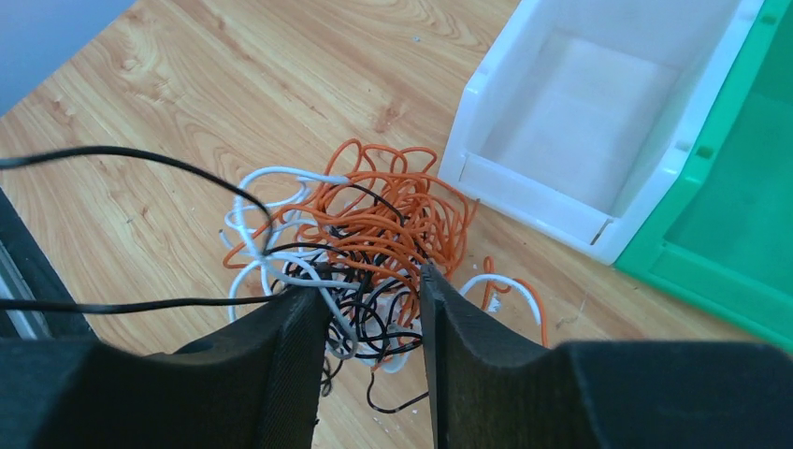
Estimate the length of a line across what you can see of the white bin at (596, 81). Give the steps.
Actual size ~ 12.0 cm
Opposite edges: (496, 39), (696, 138)
Apparent size = sqrt((696 - 496)**2 + (138 - 39)**2) = 223 px
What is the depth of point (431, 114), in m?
0.323
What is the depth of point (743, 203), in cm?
26.0
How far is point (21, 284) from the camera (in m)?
0.349
